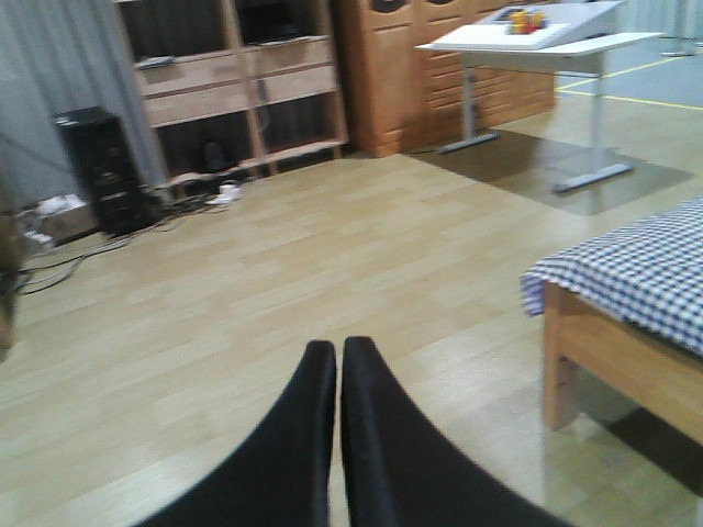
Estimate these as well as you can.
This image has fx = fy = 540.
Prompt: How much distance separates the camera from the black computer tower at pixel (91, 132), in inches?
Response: 103.5 in

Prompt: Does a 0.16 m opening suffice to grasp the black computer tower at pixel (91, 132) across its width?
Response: nope

